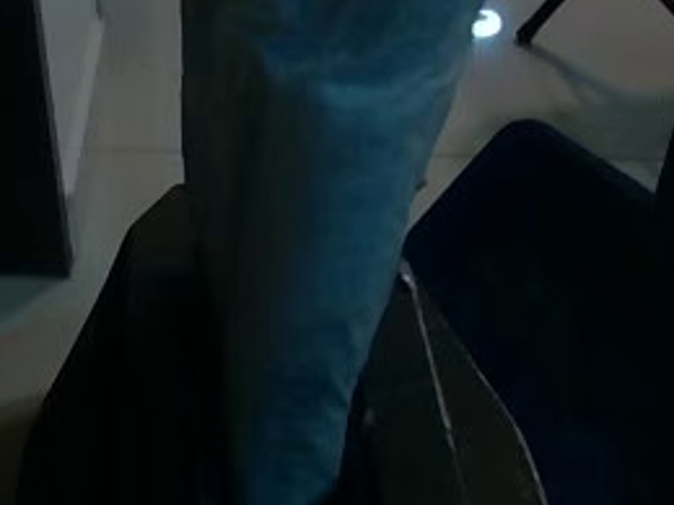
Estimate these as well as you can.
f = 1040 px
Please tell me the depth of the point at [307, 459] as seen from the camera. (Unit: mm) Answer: roughly 70 millimetres
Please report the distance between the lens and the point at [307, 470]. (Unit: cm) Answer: roughly 7.0 centimetres
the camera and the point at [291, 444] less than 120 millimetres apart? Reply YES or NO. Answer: YES
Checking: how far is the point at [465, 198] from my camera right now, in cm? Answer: roughly 70.7 centimetres
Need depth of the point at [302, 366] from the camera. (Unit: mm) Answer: roughly 66 millimetres
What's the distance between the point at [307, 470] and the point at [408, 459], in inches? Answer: roughly 0.3 inches
